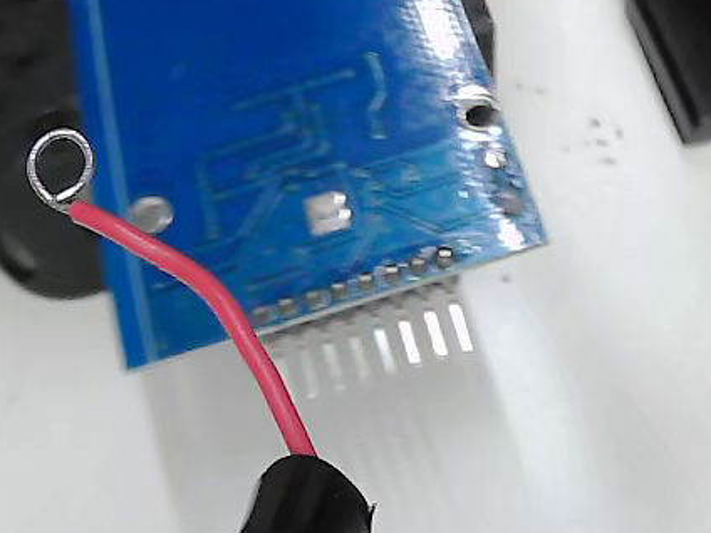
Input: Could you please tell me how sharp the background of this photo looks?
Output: Somewhat blurry and grainy
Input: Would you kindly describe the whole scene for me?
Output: A blue circuit board with a row of metal pins along one edge lies over a white surface, with a dark object partly beneath it. In front of it, a red wire with a bare metal loop at its end comes out of a black cylindrical part at the bottom. Another dark object is partly visible in the upper right corner.
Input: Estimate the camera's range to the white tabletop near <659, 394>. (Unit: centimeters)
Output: Approx. 28.8 centimetres.
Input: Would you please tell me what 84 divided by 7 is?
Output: It is 12
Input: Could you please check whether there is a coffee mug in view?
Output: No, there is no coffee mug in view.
